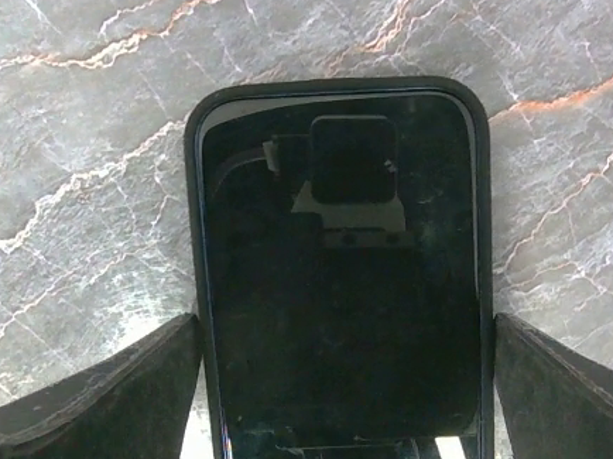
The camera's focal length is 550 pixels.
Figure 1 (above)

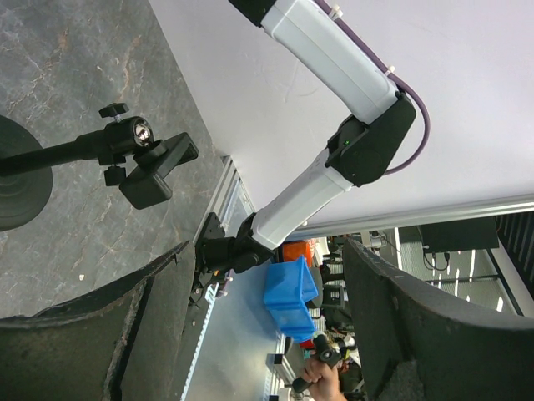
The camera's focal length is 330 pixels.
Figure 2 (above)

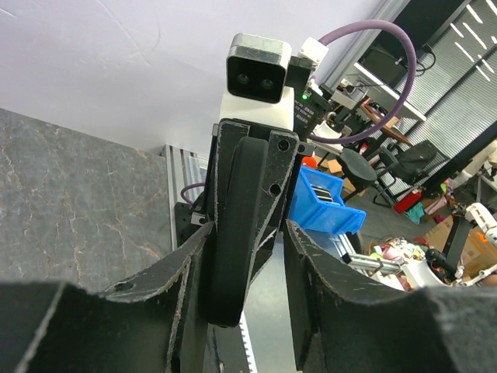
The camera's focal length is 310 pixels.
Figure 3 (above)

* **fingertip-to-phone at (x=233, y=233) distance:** 4 cm.
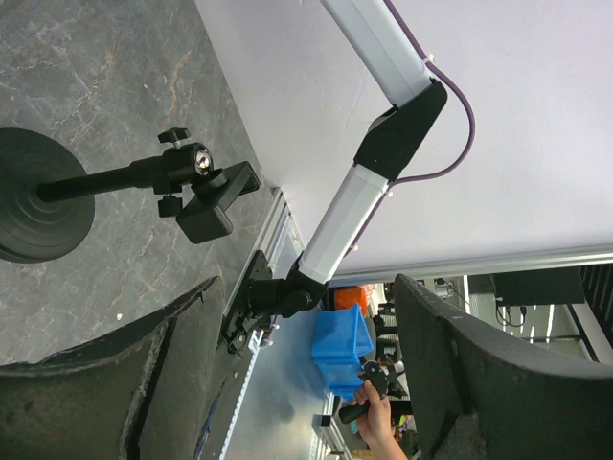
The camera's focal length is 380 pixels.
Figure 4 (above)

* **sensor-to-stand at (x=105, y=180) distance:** 28 cm.
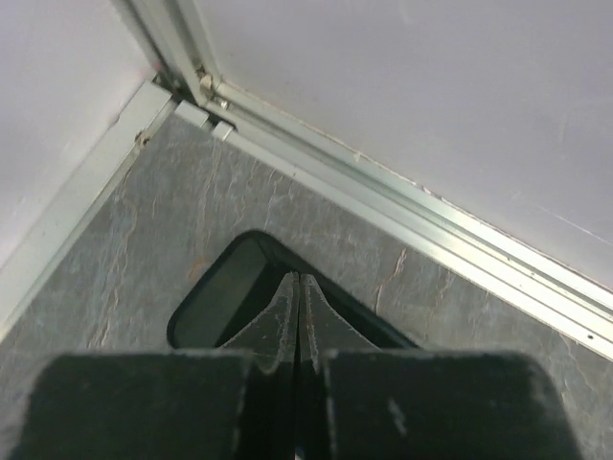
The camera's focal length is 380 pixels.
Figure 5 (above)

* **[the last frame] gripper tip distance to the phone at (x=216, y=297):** 6 cm.
